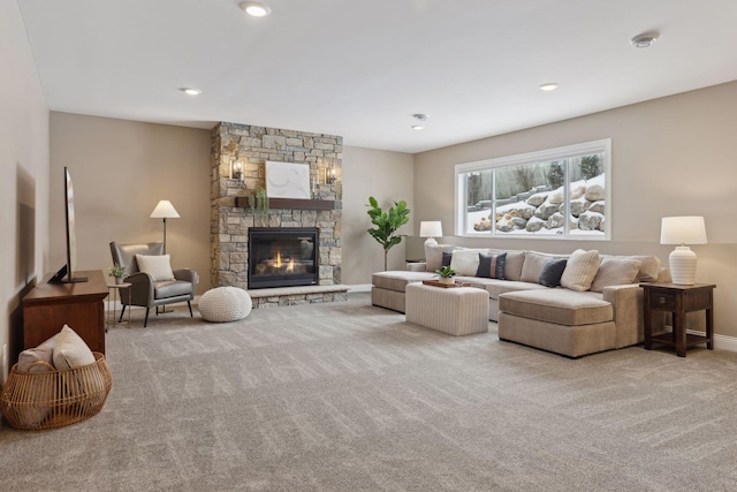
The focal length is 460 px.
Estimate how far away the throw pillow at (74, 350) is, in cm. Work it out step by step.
Opposite edges: (65, 324), (65, 369)
Actual span ≈ 25.9 cm
Apparent span = 369 - 324 = 45 px
Depth = focal length × actual span / apparent span = 460 × 25.9 / 45 = 264.8 cm
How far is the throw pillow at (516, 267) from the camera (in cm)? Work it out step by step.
Opposite edges: (516, 250), (511, 280)
Actual span ≈ 39.5 cm
Apparent span = √((516 - 511)² + (280 - 250)²) = 30 px
Depth = focal length × actual span / apparent span = 460 × 39.5 / 30 = 605.7 cm
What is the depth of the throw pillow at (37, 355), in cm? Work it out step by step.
Opposite edges: (18, 369), (57, 335)
Actual span ≈ 28.7 cm
Apparent span = √((57 - 18)² + (369 - 335)²) = 52 px
Depth = focal length × actual span / apparent span = 460 × 28.7 / 52 = 253.9 cm
